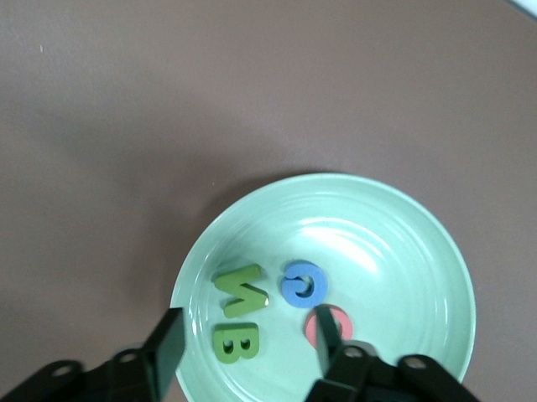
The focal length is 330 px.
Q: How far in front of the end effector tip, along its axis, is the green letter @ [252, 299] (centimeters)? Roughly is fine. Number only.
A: 5
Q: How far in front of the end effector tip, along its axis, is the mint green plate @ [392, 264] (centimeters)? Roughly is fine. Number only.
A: 6
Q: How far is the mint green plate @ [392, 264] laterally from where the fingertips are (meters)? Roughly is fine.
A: 0.09 to the right
